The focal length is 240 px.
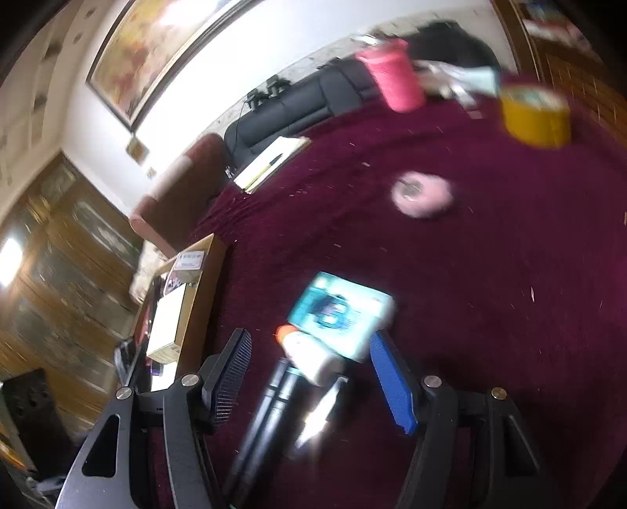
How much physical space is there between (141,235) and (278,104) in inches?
46.34

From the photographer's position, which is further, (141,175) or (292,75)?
(141,175)

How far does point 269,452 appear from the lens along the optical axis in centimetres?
14.9

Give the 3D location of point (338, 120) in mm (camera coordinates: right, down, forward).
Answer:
(70, -364, 502)

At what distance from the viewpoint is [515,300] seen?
0.122 meters

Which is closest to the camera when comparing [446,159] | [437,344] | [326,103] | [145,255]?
[437,344]

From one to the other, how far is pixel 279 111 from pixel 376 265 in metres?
1.423

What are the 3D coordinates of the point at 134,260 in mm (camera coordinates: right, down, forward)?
(-2385, -137, 2655)

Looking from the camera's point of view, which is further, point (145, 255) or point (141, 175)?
point (145, 255)

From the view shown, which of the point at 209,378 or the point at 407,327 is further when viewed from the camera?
the point at 407,327

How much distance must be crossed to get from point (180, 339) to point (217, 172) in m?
1.658

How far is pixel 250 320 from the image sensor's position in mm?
265

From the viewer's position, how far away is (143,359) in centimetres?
29.1

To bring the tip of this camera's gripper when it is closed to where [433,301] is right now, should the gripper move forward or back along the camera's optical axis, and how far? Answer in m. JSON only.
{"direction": "forward", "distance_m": 0.034}

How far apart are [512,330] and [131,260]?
3.577m

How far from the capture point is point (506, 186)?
0.169m

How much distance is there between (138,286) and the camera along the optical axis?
2.116m

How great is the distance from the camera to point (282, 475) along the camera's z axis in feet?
0.451

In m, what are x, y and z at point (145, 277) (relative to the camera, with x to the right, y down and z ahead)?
(-1.695, 0.074, 2.082)

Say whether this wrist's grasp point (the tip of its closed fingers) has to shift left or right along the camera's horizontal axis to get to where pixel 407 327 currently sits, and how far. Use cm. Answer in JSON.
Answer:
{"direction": "right", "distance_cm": 7.1}

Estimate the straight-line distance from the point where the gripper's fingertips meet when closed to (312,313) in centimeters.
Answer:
6.9

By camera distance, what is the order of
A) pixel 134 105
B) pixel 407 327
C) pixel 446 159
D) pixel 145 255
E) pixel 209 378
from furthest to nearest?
1. pixel 145 255
2. pixel 134 105
3. pixel 446 159
4. pixel 407 327
5. pixel 209 378

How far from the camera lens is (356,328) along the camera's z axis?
0.550ft

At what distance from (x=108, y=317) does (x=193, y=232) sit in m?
2.867

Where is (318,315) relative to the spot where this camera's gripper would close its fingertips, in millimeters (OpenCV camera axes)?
(6, 0, 64)

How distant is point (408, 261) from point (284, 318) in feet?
0.427

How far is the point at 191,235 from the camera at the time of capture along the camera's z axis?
1.829ft
